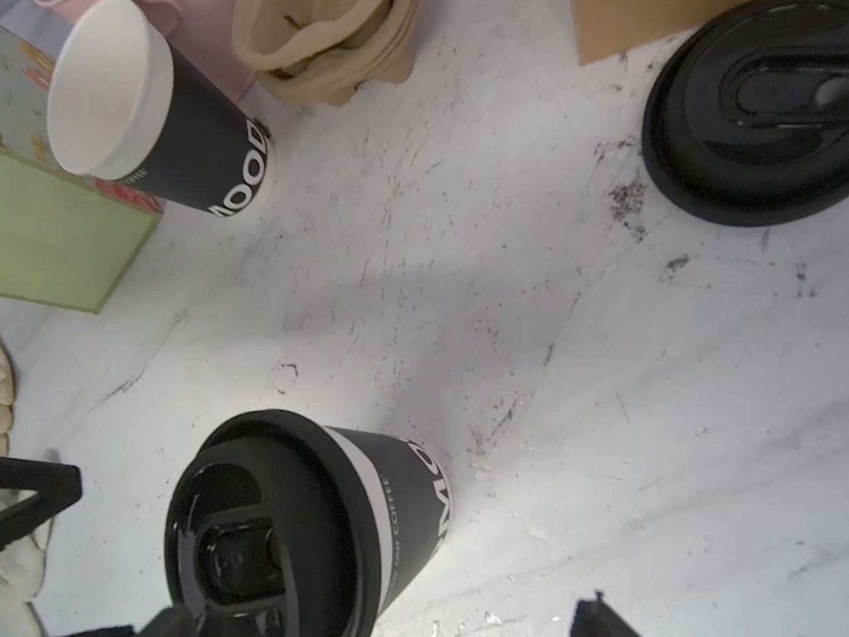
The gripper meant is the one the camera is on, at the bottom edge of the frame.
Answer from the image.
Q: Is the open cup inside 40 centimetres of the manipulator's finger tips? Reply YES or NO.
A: YES
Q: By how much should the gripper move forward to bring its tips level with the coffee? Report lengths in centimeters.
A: about 3.8 centimetres
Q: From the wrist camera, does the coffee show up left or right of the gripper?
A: left
